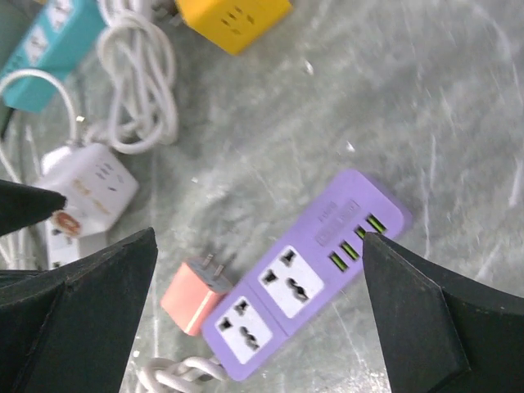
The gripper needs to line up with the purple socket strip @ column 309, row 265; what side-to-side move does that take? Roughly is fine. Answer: 3 cm right
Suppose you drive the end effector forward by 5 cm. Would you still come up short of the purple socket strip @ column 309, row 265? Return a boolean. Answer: False
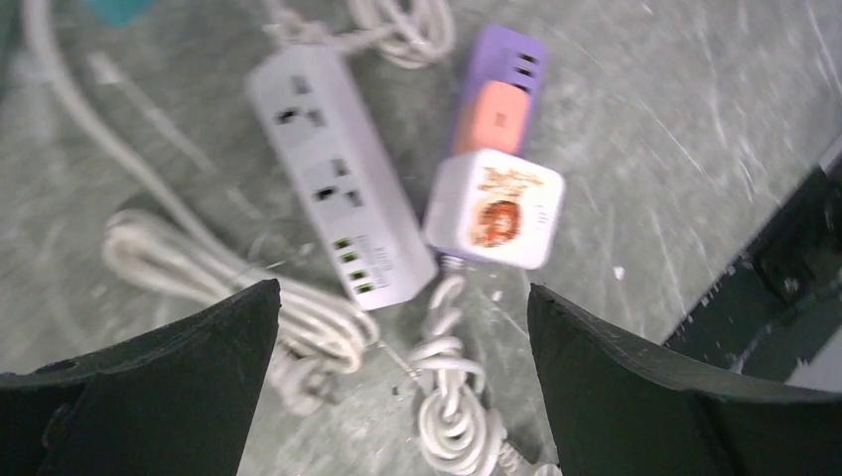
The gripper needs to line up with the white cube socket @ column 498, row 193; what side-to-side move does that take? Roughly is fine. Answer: 5 cm right
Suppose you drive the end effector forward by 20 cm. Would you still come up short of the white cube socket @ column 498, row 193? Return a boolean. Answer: False
